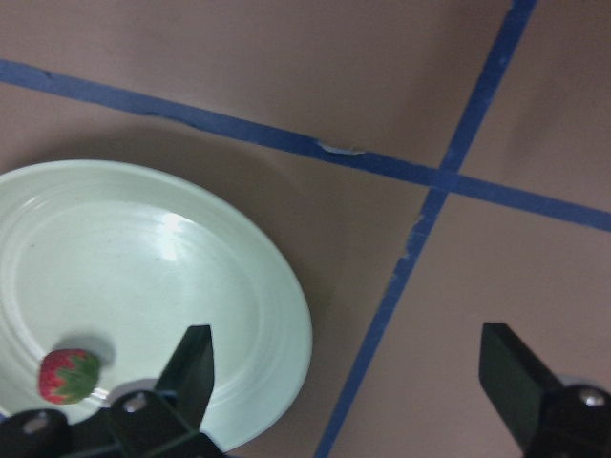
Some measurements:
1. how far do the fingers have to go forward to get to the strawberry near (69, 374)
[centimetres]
about 7.2 cm
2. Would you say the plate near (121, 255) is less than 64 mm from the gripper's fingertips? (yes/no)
no
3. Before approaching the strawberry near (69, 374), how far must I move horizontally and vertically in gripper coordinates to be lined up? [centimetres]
left 14.7 cm, down 5.9 cm
